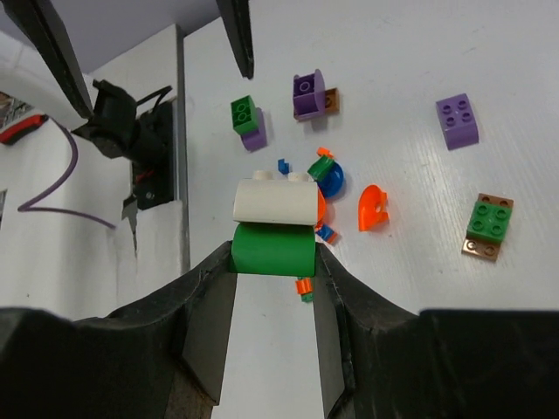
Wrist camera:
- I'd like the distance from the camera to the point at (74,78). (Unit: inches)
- 6 inches.
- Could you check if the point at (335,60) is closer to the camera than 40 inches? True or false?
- True.
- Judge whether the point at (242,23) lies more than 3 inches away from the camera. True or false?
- True.
